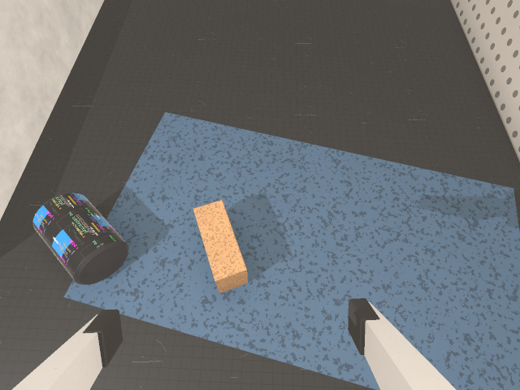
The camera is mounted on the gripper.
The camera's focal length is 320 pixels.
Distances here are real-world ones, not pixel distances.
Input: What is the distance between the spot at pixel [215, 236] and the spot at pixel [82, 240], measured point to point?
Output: 6.4 inches
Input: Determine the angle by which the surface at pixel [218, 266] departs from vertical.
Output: 90°
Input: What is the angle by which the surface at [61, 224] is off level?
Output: 7°
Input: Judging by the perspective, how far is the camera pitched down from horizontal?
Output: 61°
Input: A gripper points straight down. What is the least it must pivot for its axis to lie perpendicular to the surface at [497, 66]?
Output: 90°
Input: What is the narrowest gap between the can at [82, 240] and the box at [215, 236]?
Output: 3.8 inches
